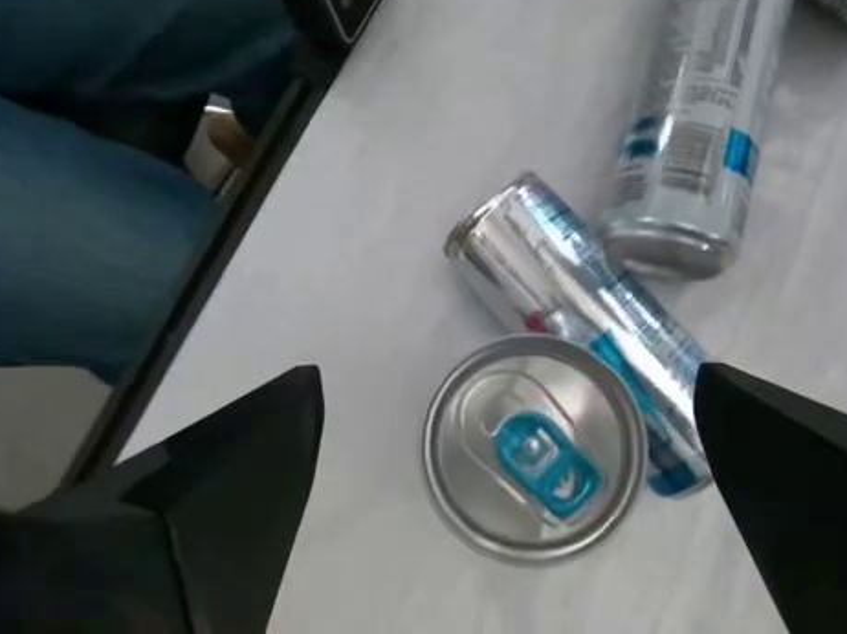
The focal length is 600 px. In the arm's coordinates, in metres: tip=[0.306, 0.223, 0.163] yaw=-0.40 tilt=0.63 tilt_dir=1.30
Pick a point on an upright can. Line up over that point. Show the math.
Upright can: at (534, 448)
Where the gripper would land: (506, 418)
Offset right in the image ~ 0.006 m
Offset up in the image ~ -0.007 m
Image right, in the arm's axes = (cos(yaw), sin(yaw)) = (cos(-0.40), sin(-0.40)) = (0.921, -0.389)
Image up, in the arm's axes = (-sin(yaw), cos(yaw)) = (0.389, 0.921)
Move = offset right * image right + offset up * image up = 0.006 * (0.921, -0.389) + (-0.007) * (0.389, 0.921) = (0.003, -0.009) m
New position = tip + move = (0.306, 0.223) + (0.003, -0.009) = (0.309, 0.214) m
Distance to move = sqrt(0.003**2 + (-0.009)**2) = 0.009 m
Lined up before moving (within 0.02 m)? 0.009 < 0.02, so yes
